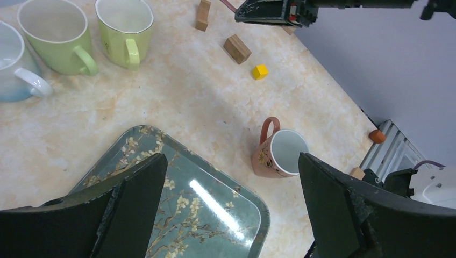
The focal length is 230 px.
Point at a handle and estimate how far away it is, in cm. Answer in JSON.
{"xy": [42, 90], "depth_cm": 31.7}
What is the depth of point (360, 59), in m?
0.658
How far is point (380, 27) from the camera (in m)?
0.582
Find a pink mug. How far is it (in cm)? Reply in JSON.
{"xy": [285, 156], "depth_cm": 44.6}
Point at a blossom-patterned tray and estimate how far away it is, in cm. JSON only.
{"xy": [213, 222], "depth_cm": 40.3}
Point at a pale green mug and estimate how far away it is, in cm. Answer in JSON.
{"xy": [52, 19], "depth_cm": 35.6}
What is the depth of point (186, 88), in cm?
48.3
